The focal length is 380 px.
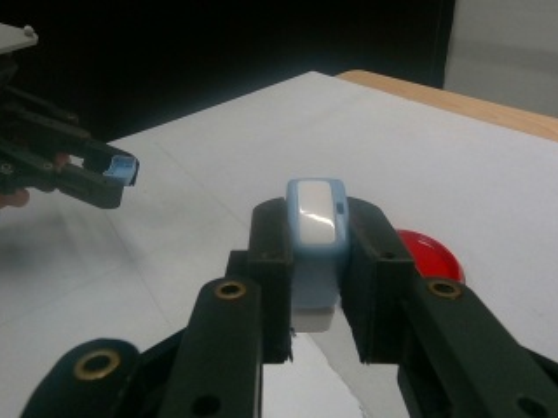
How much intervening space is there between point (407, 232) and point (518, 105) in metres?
1.601

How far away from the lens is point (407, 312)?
0.238ft

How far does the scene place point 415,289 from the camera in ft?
0.233

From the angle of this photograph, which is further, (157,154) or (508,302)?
(157,154)

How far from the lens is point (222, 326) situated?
0.061 metres

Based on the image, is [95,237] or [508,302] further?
[95,237]

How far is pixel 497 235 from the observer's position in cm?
27.6

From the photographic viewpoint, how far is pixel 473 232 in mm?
282

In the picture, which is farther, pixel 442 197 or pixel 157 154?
pixel 157 154

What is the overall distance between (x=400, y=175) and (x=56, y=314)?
0.307 metres

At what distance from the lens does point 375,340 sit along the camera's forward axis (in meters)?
0.077

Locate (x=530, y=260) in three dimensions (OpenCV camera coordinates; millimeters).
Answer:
(170, 35, 253)

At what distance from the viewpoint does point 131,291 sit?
27.8 cm

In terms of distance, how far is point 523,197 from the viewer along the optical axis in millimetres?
307

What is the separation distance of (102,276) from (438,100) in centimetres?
47.2

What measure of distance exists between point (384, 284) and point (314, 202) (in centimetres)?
2.8

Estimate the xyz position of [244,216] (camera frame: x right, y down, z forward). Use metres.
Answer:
(-0.030, 0.007, 0.334)

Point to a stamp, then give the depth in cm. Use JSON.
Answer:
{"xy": [316, 248], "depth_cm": 8.7}
